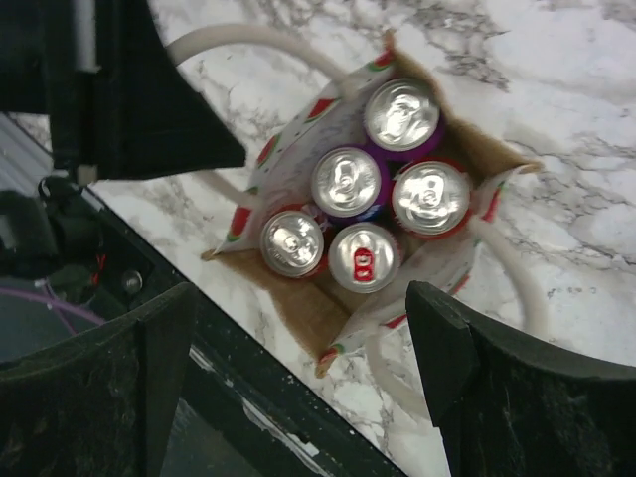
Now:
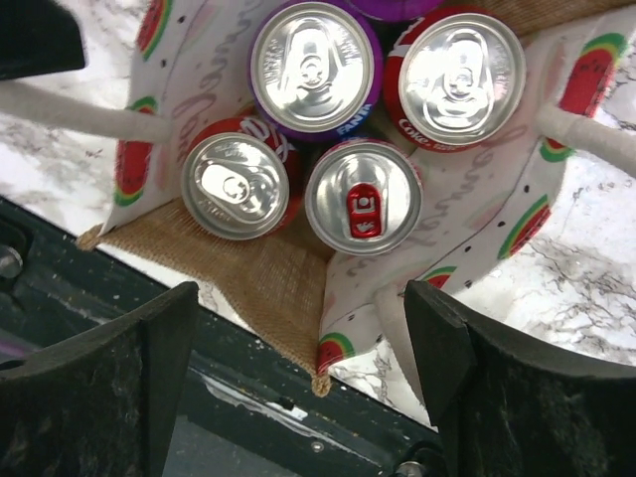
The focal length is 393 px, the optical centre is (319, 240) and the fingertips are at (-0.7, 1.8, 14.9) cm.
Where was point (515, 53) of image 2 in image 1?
[463, 186]
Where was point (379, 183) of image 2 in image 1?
[373, 249]
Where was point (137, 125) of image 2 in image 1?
[247, 200]
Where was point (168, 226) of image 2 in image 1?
[248, 260]
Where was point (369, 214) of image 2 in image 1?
[365, 266]
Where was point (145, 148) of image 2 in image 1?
[248, 212]
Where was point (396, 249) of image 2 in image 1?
[381, 294]
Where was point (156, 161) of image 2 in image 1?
[251, 221]
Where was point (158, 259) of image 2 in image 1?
[240, 273]
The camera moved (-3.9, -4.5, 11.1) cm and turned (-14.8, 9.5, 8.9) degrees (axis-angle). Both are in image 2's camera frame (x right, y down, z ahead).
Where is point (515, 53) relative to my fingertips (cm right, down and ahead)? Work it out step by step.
In image 1: (463, 186)
Lens distortion: small
Without the rotation = (463, 186) rotated by (14.8, -9.5, -8.9) degrees = (383, 63)
Shift in x = 383 - 515 = -132 px
Pixels from centre = 383 - 319 = 64 px
Depth = (focal length × move right - pixels from centre × move ahead) / shift = (393 × (-3.9) - 64 × 11.1) / (-132) = (-1532.7 - 710.4) / (-132) = -2243.1 / (-132) = 17.0 cm
Right of the camera ≈ 8.6 cm
Down from the camera ≈ -8.2 cm
Offset = (right, down, depth) - fingertips = (8.6, -8.2, 17.0) - (-0.7, 1.8, 14.9) = (9.3, -10.0, 2.1) cm
Would the fingertips close on that exact spot? no
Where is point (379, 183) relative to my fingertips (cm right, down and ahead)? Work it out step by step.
In image 1: (373, 249)
Lens distortion: small
Without the rotation = (373, 249) rotated by (14.8, -9.5, -8.9) degrees = (301, 143)
Shift in x = 301 - 379 = -78 px
Pixels from centre = 301 - 319 = -18 px
Depth = (focal length × move right - pixels from centre × move ahead) / shift = (393 × (-3.9) - (-18) × 11.1) / (-78) = (-1532.7 - (-199.8)) / (-78) = -1332.9 / (-78) = 17.1 cm
Right of the camera = (x - centre x) × depth / focal length = (379 - 319) × 17.1 / 393 = 2.6 cm
Down from the camera = (y - centre y) × depth / focal length = (183 - 240) × 17.1 / 393 = -2.5 cm
Offset = (right, down, depth) - fingertips = (2.6, -2.5, 17.1) - (-0.7, 1.8, 14.9) = (3.3, -4.3, 2.2) cm
Would the fingertips close on that exact spot? no
